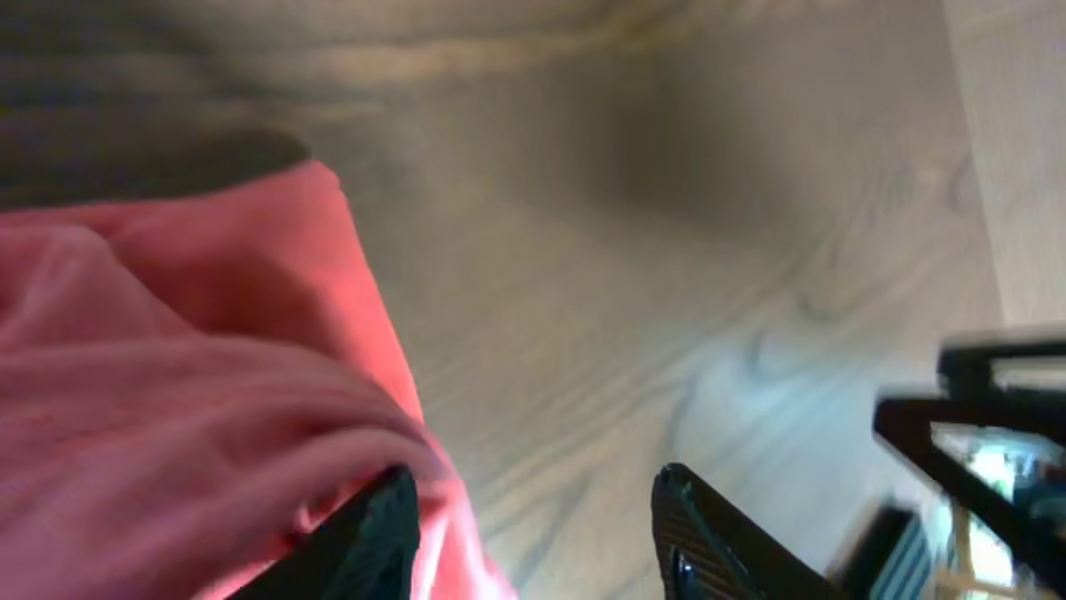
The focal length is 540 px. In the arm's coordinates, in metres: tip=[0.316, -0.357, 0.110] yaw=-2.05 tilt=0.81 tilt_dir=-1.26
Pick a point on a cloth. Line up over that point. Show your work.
Cloth: pixel (220, 317)
Where the gripper would land: (334, 419)
Error right in the image ≈ -0.038 m
Error up in the image ≈ 0.033 m
Image right, in the arm's axes = (cos(yaw), sin(yaw)) = (cos(-2.05), sin(-2.05)) = (-0.461, -0.887)
Image up, in the arm's axes = (-sin(yaw), cos(yaw)) = (0.887, -0.461)
Move = error right * image right + error up * image up = -0.038 * (-0.461, -0.887) + 0.033 * (0.887, -0.461) = (0.047, 0.018) m
Goal = tip + move = (0.316, -0.357) + (0.047, 0.018) = (0.363, -0.339) m
Length of the move = sqrt(0.047^2 + 0.018^2) = 0.050 m
Already lined up (within 0.02 m)? 0.050 >= 0.02, so no
